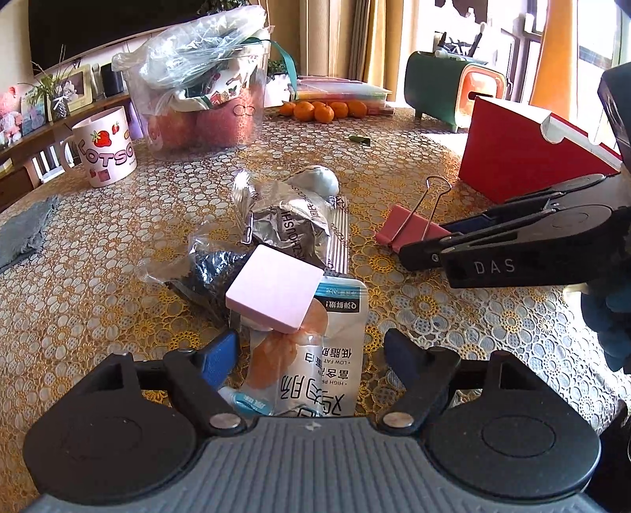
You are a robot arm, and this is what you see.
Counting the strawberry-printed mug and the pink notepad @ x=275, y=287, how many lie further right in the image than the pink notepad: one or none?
None
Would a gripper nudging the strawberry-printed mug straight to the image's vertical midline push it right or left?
Right
